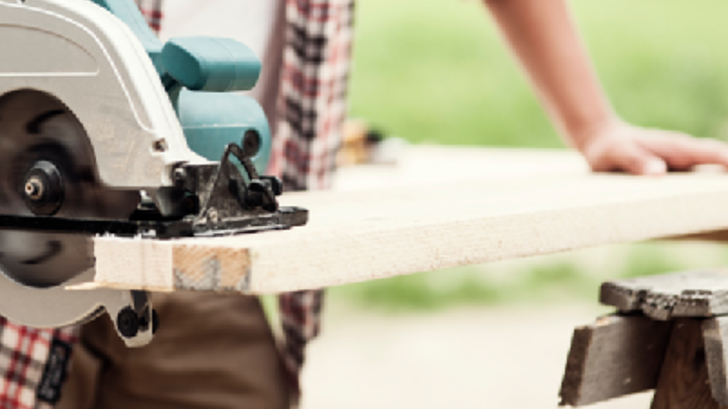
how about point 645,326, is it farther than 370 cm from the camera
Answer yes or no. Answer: No
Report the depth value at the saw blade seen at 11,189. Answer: 118 cm
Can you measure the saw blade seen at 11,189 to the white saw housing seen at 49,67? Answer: 10 cm
